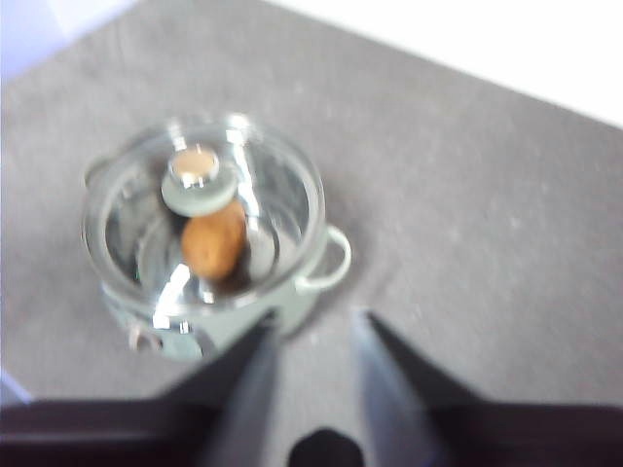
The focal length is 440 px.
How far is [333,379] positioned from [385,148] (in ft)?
1.199

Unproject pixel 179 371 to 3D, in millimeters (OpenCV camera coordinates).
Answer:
(-154, 154, 486)

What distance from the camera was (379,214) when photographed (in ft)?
2.003

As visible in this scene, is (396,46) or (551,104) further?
(396,46)

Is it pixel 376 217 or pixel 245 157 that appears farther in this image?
pixel 376 217

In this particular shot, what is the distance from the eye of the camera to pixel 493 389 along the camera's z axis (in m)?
0.476

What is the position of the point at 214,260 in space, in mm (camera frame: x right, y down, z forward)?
(-110, 30, 462)

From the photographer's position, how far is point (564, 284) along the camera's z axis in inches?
21.58

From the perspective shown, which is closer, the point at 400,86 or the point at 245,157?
the point at 245,157

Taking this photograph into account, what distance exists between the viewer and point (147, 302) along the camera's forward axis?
0.390 metres

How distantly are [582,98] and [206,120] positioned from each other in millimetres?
604

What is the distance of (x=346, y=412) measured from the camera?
0.463 metres

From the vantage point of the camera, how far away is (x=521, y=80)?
2.474 feet

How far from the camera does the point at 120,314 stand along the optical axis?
0.419m

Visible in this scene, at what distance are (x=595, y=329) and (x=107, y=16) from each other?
3.268 feet

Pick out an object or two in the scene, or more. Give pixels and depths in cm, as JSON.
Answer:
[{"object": "oval orange-brown potato", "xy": [212, 242], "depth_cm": 46.2}]

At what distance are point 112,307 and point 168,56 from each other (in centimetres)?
55.4

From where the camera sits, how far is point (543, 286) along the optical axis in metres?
0.547
